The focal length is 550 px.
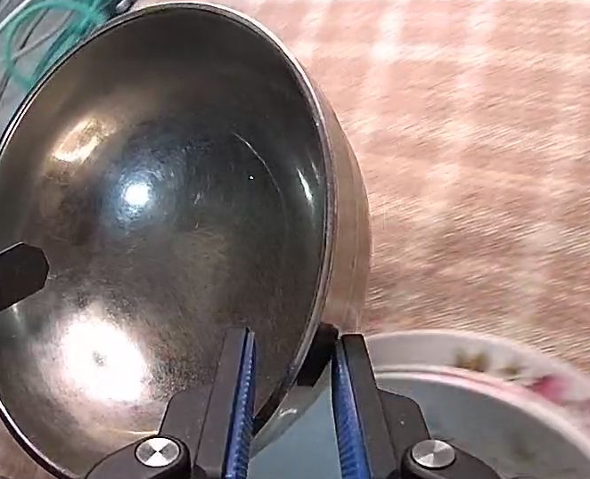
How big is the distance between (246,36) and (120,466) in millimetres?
114

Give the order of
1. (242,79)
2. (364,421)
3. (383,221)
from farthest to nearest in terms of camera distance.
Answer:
(383,221) > (242,79) > (364,421)

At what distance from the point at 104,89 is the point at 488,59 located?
0.545 ft

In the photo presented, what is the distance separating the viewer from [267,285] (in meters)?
0.160

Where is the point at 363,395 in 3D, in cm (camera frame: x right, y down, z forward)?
(1.2, 2.9, 9.7)

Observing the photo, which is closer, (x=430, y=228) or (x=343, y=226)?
(x=343, y=226)

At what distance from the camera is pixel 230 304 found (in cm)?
16.6

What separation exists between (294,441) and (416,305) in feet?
0.242

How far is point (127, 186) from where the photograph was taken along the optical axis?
191mm

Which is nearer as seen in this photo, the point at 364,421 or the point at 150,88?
the point at 364,421

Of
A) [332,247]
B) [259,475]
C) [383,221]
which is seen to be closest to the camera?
[332,247]

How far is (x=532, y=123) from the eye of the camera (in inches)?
8.40

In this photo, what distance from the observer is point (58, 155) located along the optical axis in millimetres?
192

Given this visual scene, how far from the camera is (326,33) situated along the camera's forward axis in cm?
27.9

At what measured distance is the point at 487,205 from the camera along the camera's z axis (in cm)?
21.4

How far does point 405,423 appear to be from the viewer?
9.1cm

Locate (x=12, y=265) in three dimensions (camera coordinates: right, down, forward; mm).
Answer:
(-97, 10, 172)

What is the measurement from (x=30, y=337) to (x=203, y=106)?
0.102 m

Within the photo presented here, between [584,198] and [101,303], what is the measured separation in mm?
187

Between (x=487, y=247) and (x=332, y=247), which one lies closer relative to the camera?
(x=332, y=247)

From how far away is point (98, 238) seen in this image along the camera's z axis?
19.2cm

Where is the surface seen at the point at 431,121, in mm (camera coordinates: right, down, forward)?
(61, -52, 236)

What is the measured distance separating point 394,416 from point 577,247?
13.9cm
